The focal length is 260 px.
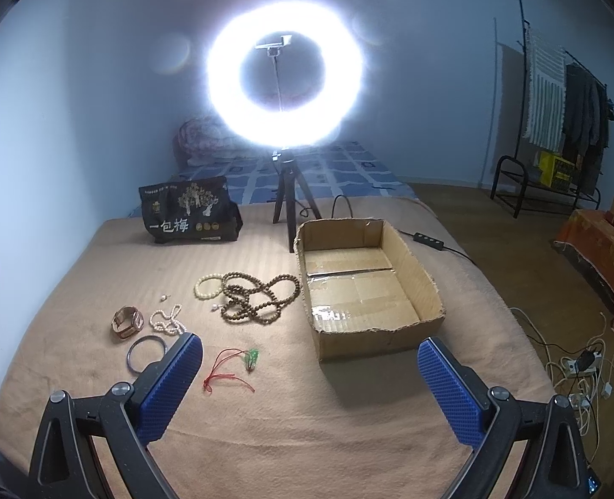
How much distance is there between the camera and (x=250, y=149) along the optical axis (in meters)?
1.197

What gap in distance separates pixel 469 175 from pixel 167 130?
7.111 ft

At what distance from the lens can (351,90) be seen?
1.267ft

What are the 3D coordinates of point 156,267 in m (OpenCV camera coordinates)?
(-0.319, 0.035, 0.485)

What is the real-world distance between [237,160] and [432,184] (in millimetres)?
1497

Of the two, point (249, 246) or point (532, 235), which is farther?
point (532, 235)

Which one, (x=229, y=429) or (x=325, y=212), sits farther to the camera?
(x=325, y=212)

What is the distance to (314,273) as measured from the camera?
441 millimetres

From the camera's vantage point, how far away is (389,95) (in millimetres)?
1509

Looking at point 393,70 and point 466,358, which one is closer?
point 466,358

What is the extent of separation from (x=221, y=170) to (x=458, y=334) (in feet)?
3.541

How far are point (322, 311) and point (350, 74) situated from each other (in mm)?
391

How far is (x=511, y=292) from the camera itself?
838 millimetres

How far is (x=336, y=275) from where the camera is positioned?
43.8 centimetres

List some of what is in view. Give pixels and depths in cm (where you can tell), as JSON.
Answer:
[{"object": "brown bead necklace", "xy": [259, 297]}, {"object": "empty cardboard box", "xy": [428, 280], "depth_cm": 33.7}]

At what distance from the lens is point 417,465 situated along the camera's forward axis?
0.183 metres

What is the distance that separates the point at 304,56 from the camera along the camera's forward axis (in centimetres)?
36.3

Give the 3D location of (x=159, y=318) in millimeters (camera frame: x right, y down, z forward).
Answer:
(-241, 110, 367)
